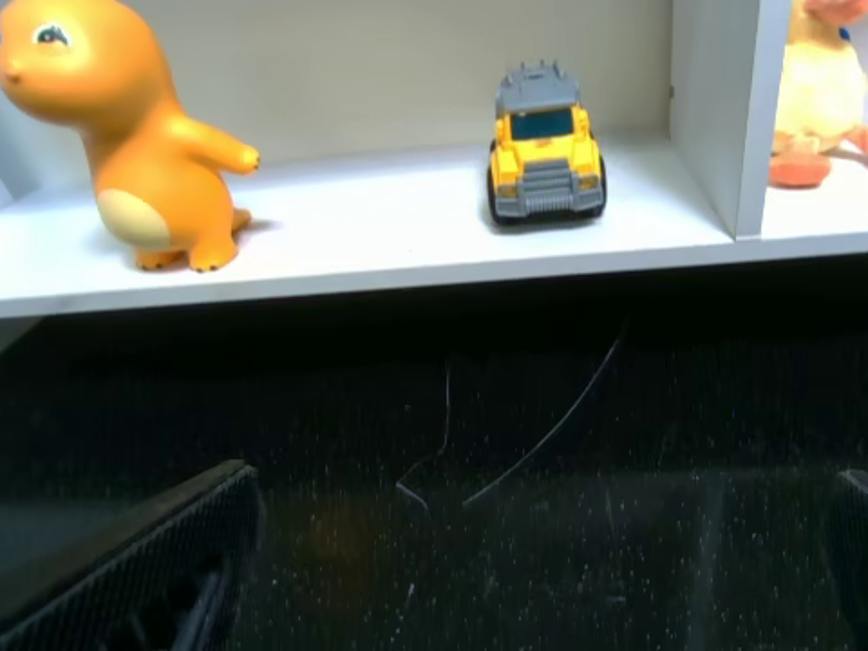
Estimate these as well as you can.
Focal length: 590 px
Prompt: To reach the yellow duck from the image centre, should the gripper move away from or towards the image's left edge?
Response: away from

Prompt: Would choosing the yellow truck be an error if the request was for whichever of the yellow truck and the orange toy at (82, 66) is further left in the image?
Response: yes

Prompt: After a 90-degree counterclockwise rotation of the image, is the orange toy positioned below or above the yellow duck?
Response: below

